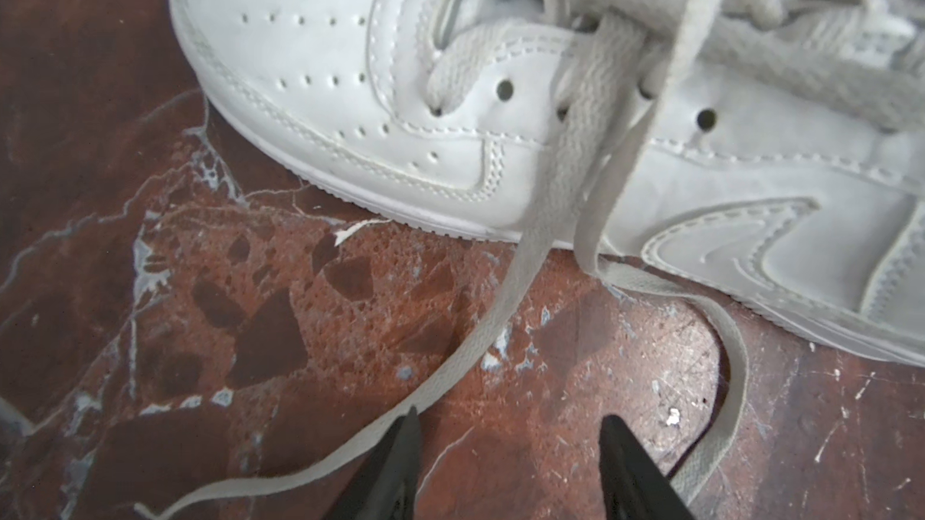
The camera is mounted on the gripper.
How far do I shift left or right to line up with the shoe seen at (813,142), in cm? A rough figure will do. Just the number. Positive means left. -5
